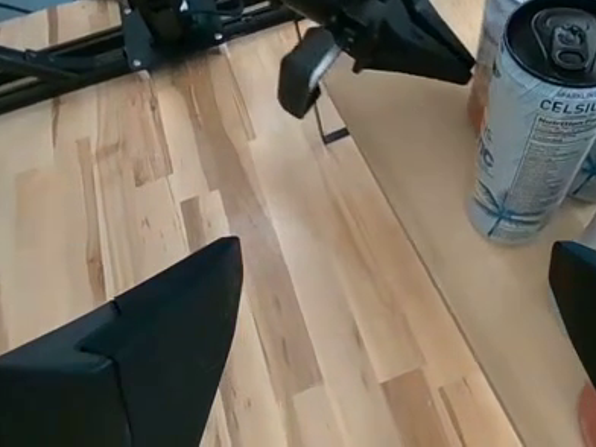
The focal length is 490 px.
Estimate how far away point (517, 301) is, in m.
0.303
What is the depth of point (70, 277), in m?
0.497
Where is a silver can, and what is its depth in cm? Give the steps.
Location: (563, 61)
Endpoints: (490, 103), (594, 135)
Span in the image = sqrt((594 - 490)^2 + (135 - 103)^2) = 109 px
Actual span ≈ 4.8 cm
Depth = focal length * actual span / span in the image = 490 * 4.8 / 109 = 21.6 cm
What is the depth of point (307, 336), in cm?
44.9
